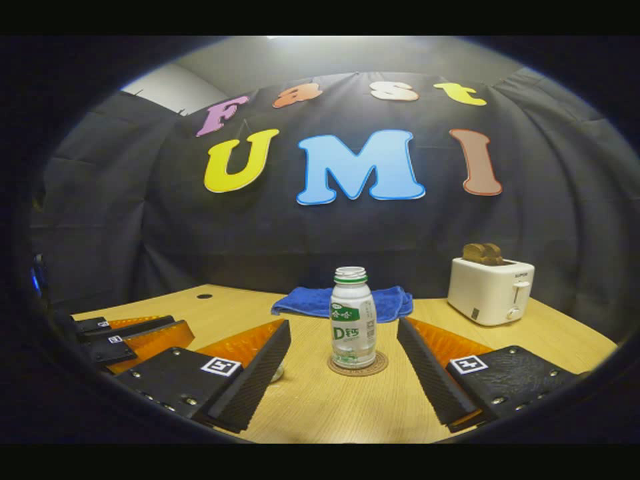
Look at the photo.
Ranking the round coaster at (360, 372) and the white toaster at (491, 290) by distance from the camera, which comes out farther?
white toaster
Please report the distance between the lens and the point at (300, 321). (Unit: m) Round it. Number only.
0.46
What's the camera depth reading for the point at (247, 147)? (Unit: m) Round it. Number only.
0.71
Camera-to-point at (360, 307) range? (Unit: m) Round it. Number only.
0.24
